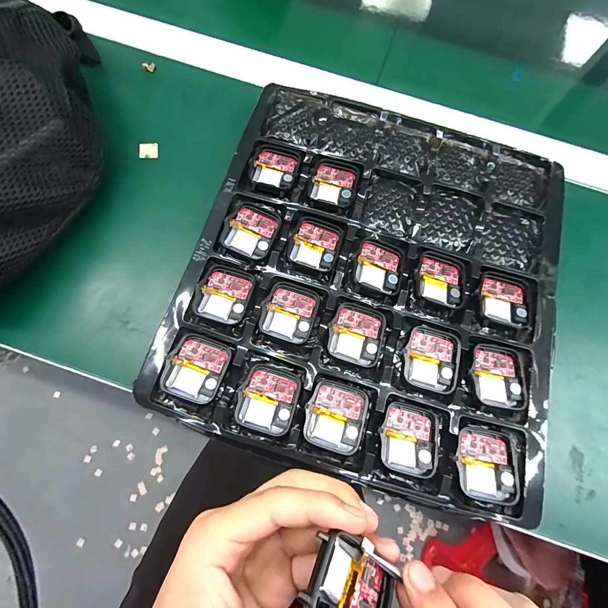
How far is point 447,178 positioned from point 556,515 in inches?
10.22

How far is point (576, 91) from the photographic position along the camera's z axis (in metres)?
0.62

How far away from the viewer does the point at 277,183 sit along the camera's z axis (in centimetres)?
26.7

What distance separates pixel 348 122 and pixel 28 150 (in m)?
0.24

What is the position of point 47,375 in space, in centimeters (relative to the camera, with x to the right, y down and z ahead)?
(-68.7, 19.3, 87.9)

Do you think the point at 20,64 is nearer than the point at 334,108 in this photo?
Yes

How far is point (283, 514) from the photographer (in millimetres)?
157

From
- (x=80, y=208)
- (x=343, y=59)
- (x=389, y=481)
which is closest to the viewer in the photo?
(x=389, y=481)

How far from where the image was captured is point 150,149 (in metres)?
0.29

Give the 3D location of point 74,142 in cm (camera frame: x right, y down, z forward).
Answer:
(-16.7, -11.8, 23.9)

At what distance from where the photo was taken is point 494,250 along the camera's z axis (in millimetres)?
264

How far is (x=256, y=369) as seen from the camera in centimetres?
22.6

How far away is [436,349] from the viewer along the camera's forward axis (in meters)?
0.23

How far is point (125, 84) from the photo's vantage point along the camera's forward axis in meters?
0.31

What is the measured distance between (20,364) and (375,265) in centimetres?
104.0

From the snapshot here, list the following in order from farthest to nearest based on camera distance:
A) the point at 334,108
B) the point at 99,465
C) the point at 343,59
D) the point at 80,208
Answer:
the point at 343,59 → the point at 99,465 → the point at 334,108 → the point at 80,208

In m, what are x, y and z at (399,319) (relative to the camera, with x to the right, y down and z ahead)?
(0.069, 0.011, 0.239)

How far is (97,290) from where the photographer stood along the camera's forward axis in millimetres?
254

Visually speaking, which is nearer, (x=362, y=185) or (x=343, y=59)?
(x=362, y=185)

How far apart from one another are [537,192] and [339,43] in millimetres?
1143

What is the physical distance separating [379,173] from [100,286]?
24.2cm

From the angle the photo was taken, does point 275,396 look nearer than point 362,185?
Yes

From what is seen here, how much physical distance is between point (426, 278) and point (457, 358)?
6.1cm
